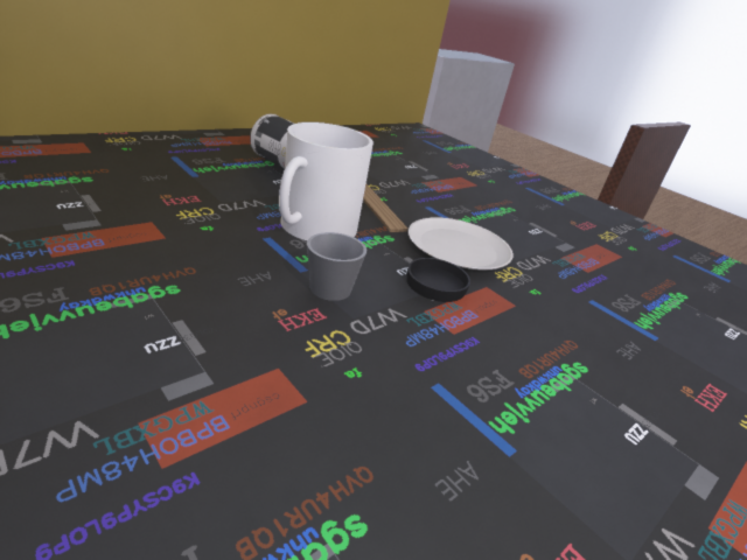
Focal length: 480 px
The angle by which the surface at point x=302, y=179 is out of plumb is 0 degrees.
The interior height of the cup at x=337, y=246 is 39 millimeters.
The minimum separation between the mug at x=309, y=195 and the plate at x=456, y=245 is 62 millimeters.
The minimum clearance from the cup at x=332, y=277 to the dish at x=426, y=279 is 60 millimeters.
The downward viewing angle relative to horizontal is 31 degrees.
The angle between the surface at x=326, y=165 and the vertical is 0 degrees.
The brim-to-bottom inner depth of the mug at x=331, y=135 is 107 millimeters.
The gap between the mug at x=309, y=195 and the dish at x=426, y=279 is 87 millimeters.
